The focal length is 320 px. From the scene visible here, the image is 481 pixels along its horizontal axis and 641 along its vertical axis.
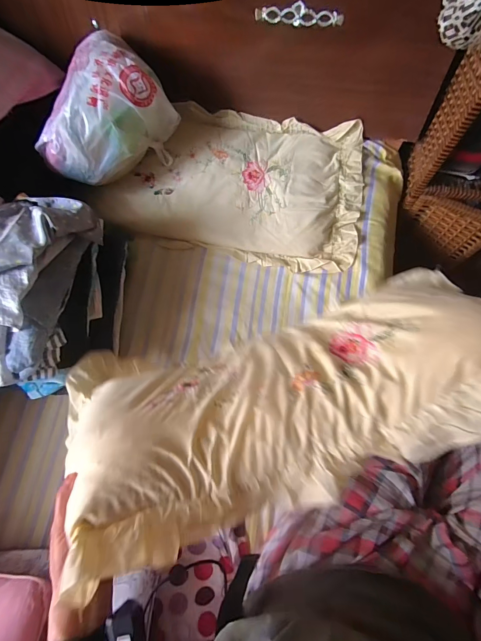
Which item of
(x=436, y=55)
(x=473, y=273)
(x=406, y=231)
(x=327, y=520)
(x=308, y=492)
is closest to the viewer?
(x=308, y=492)

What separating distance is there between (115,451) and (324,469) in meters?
0.237

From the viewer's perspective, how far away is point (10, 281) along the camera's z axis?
499mm

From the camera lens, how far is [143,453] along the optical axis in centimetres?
35.5

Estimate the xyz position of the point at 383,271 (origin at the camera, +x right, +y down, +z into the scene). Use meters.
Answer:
(0.318, -0.108, 0.708)

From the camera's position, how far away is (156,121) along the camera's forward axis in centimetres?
66.6

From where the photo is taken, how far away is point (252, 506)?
0.374 m

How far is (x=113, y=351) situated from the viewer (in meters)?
0.657

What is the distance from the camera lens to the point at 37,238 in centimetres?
52.0

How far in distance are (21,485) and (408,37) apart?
1.163 metres

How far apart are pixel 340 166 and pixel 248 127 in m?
0.244

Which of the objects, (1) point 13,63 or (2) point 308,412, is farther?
(1) point 13,63

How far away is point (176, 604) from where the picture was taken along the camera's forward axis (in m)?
0.516

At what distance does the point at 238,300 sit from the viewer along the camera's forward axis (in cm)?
70.8

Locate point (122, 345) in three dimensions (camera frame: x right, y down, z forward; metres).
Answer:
(-0.251, 0.053, 0.678)

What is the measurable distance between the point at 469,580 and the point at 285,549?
26.2 cm

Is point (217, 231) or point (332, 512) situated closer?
point (332, 512)

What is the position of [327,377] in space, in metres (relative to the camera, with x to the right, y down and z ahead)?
(0.114, 0.074, 0.416)

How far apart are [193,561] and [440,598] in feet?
1.249

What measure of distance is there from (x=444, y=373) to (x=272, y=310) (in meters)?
0.390

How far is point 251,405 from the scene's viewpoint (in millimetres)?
404

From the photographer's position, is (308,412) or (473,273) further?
(473,273)

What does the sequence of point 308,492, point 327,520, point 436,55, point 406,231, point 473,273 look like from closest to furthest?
point 308,492
point 327,520
point 436,55
point 473,273
point 406,231
